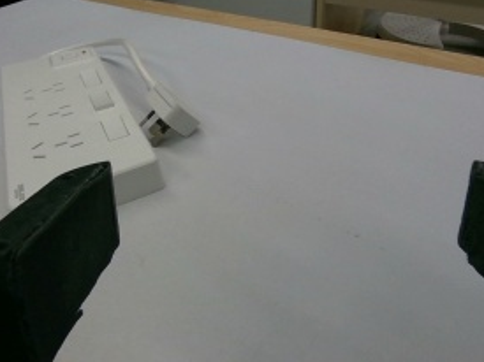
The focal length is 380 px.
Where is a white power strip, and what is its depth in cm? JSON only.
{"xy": [73, 129], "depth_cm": 26.6}
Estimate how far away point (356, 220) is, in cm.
22.2
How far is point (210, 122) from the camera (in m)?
0.311
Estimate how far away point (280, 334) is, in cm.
17.0
